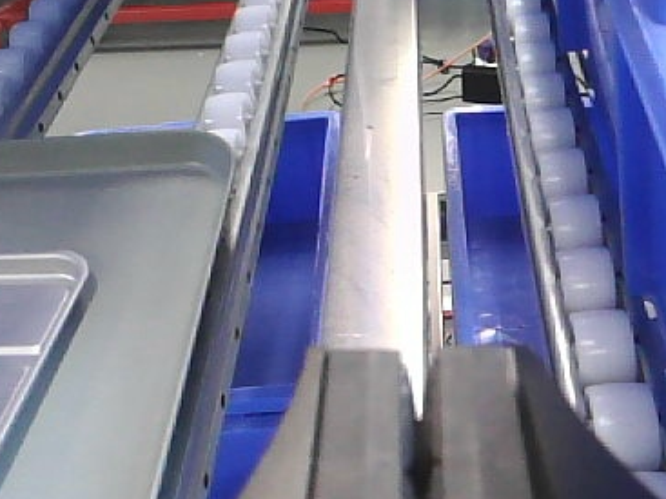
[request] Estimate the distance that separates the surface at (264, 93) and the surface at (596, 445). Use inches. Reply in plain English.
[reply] distance from the surface at (264, 93) to the surface at (596, 445) is roughly 18.0 inches
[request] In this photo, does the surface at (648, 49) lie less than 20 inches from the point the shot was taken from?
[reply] yes
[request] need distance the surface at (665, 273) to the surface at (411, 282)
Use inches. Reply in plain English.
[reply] Taking depth into account, the surface at (665, 273) and the surface at (411, 282) are 3.7 inches apart.
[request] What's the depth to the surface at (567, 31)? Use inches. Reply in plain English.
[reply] The range from the camera to the surface at (567, 31) is 19.8 inches.
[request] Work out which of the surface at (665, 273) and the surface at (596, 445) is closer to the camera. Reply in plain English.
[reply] Of the surface at (665, 273) and the surface at (596, 445), the lower depth value goes to the surface at (596, 445).
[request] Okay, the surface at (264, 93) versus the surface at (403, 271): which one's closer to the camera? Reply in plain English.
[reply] The nearer to the camera, of the surface at (264, 93) and the surface at (403, 271), is the surface at (403, 271).
